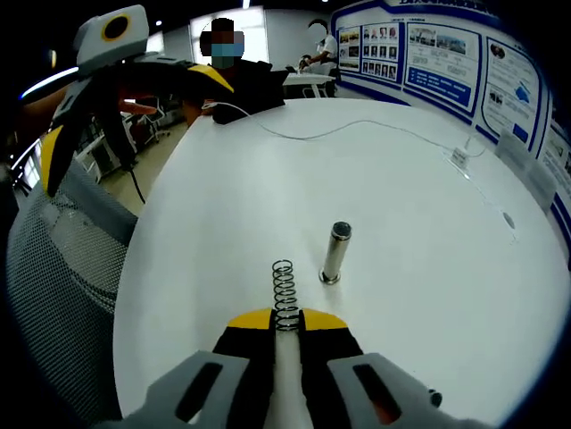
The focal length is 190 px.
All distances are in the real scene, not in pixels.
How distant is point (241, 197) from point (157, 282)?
0.13m

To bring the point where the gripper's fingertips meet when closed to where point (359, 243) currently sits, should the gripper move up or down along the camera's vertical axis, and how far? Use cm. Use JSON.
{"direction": "up", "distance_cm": 4.1}

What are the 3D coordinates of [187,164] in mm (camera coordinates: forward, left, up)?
(286, 177, 98)

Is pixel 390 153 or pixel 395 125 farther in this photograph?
pixel 395 125

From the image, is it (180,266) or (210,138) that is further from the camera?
(210,138)

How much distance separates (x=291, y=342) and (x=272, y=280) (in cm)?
5.2

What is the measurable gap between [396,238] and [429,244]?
41mm

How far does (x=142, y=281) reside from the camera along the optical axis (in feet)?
0.46

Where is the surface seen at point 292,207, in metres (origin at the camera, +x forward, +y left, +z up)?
(0.197, -0.004, 0.013)

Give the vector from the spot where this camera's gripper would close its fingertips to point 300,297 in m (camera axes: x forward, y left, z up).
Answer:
(0.006, -0.005, 0.005)

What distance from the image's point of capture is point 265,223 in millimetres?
183

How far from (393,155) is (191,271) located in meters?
0.33

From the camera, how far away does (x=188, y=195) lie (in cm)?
22.4

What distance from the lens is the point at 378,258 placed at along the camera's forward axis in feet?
0.49

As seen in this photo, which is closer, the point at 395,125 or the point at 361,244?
the point at 361,244

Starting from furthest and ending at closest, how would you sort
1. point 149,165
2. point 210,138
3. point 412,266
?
point 149,165 → point 210,138 → point 412,266

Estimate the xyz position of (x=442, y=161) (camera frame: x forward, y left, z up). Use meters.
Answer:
(0.275, -0.317, 0.122)

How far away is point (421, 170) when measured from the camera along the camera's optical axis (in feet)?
0.81

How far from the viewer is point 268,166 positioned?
255 millimetres

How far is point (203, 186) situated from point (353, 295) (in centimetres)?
22.1

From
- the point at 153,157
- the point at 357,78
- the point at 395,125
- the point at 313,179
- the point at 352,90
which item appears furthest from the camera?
the point at 352,90

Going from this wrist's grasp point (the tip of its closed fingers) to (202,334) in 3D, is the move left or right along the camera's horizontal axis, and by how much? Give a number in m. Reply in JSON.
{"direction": "left", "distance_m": 0.069}

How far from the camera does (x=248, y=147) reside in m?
0.30

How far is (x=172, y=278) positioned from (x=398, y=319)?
194mm

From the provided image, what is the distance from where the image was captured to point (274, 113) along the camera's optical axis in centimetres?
45.0

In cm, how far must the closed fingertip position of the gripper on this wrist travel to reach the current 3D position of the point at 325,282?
3.1

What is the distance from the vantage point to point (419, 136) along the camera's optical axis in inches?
13.94
